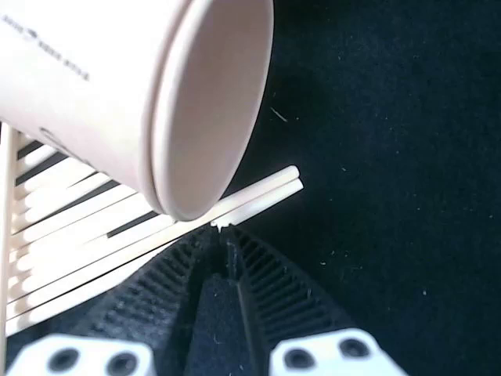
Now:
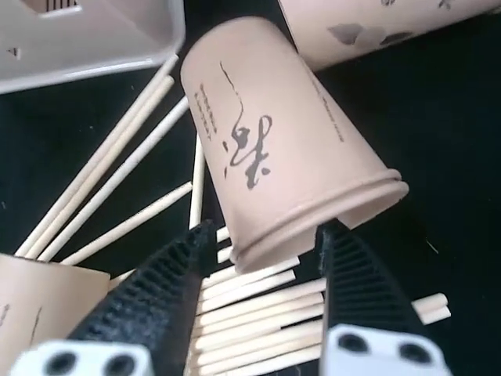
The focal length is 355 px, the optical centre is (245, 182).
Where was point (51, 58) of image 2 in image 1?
out of view
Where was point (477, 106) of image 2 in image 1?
out of view
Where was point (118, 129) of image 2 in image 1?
out of view
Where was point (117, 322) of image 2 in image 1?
on the gripper
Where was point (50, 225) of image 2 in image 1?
out of view
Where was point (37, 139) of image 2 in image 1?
out of view
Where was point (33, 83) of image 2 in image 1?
out of view
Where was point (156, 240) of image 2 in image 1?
out of view
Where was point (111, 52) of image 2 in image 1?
out of view
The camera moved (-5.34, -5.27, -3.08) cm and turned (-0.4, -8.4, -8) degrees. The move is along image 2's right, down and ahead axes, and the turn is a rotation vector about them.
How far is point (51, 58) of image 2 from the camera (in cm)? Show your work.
Match in image 1: out of view, so can't triangulate
Depth by eye ≈ 19.5 cm
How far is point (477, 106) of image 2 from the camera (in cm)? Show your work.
Match in image 1: out of view, so can't triangulate
Depth by eye ≈ 17.0 cm
